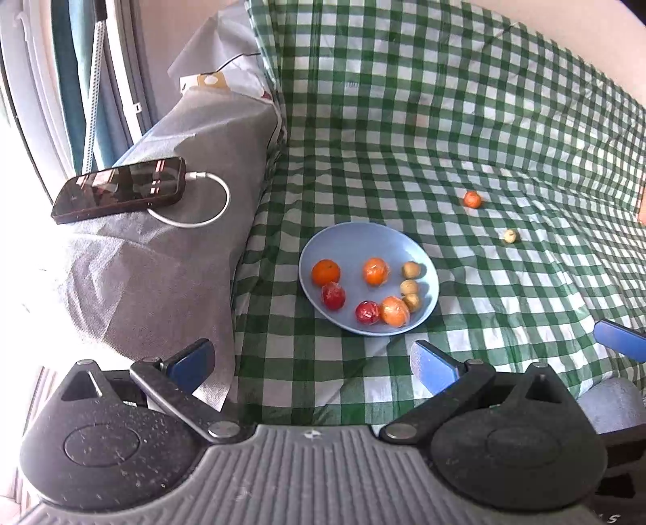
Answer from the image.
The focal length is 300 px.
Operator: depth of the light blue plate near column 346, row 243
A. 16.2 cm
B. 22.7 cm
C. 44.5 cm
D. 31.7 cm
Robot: C
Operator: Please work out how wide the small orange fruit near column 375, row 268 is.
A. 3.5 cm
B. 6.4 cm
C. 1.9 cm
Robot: A
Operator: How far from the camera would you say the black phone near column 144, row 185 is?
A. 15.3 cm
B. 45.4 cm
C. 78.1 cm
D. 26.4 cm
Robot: D
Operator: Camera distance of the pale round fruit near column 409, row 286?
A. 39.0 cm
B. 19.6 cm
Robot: A
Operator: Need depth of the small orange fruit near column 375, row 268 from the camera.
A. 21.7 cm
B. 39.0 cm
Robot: B
